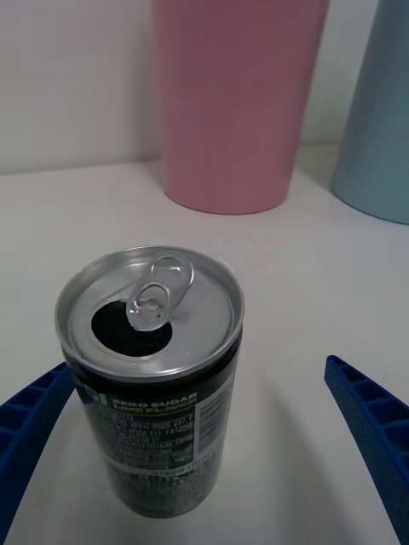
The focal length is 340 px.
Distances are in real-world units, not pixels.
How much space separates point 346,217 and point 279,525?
0.30 meters

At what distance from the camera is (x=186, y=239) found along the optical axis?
1.012 feet

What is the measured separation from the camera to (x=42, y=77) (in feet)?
1.21

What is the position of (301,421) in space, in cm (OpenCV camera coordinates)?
(5.1, 7.6, 17.2)

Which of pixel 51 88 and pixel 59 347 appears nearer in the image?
pixel 59 347

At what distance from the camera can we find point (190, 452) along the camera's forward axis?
104 millimetres

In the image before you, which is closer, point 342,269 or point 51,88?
point 342,269

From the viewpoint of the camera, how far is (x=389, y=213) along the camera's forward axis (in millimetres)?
342

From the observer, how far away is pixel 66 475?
14.9 centimetres

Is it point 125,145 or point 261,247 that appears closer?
point 261,247

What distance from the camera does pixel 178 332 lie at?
0.09 m

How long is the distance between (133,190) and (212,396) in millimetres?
337

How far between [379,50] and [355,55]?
0.21m

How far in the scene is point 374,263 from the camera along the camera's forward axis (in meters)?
0.28

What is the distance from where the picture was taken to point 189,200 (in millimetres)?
350

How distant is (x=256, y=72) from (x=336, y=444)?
26.8 centimetres

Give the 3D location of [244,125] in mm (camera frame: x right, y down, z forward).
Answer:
(37, -131, 293)

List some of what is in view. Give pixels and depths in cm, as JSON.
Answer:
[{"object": "can", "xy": [153, 375], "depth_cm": 7.8}]
